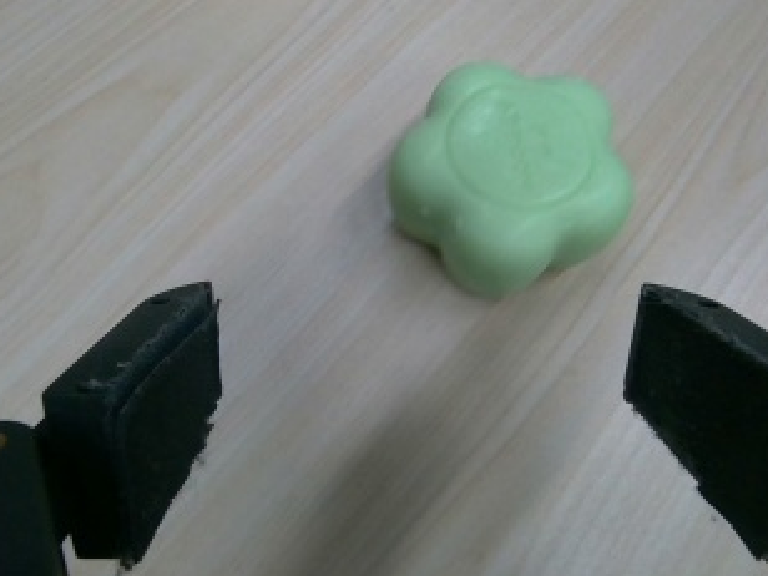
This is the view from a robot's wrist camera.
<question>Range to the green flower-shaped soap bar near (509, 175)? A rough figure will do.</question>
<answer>14 cm</answer>
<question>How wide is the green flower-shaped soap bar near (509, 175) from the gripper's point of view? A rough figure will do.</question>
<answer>6 cm</answer>
